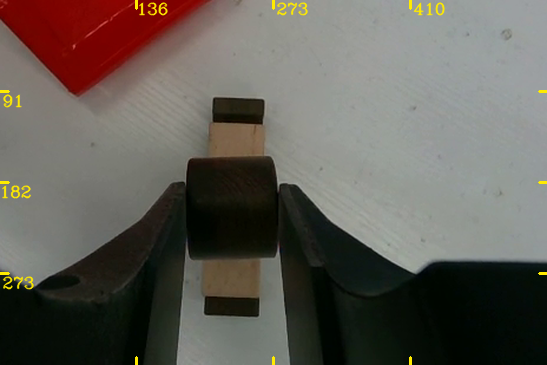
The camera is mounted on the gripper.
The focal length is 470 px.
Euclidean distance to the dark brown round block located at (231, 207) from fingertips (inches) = 0.3
